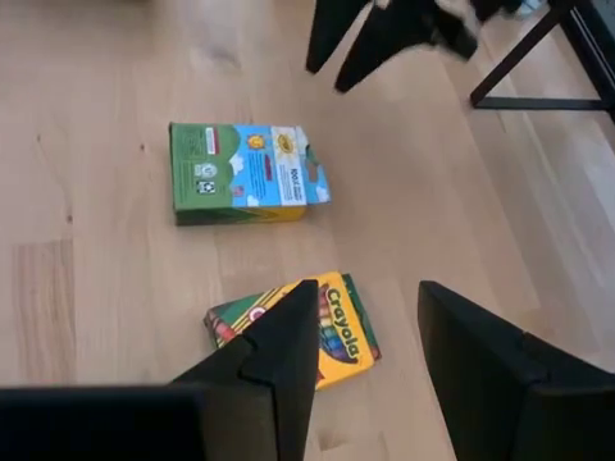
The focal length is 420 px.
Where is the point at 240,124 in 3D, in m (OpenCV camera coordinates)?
(-0.052, -0.083, 0.331)

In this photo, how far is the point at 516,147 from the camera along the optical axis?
44.6 cm

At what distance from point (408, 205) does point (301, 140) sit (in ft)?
0.379

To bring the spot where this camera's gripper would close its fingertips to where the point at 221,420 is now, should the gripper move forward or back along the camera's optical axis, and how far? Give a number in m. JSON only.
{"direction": "back", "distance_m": 0.072}

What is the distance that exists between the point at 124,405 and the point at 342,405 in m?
0.286

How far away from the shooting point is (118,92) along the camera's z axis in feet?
1.137

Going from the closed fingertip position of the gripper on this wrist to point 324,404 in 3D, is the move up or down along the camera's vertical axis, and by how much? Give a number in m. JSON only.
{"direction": "down", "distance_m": 0.104}

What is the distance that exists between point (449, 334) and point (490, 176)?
0.379 metres

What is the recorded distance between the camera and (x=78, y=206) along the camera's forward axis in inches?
11.97

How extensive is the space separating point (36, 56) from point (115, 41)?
6.1 cm

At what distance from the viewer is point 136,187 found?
0.320 meters

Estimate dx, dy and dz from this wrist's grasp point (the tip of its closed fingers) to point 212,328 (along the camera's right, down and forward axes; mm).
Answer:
(-79, 46, 168)

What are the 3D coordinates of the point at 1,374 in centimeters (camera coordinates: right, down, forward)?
(-18.0, 8.5, 25.7)

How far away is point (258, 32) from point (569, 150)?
37.5 cm

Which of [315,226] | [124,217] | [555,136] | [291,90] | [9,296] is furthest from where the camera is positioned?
[555,136]

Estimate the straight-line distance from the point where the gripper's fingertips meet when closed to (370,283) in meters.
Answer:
0.233

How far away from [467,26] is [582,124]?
0.279 metres

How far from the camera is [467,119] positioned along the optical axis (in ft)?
1.450

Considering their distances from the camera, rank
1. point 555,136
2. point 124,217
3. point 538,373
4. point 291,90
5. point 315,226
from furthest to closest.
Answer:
point 555,136, point 291,90, point 315,226, point 124,217, point 538,373

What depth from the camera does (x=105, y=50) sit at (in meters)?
0.359

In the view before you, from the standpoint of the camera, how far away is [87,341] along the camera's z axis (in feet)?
0.902

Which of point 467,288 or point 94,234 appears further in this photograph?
point 467,288

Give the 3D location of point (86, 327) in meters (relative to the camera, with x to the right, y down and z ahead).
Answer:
(-0.142, 0.063, 0.278)

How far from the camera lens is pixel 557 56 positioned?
537 mm

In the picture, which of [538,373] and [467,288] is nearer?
[538,373]

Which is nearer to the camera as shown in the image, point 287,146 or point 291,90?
point 287,146

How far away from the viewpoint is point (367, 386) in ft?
1.001
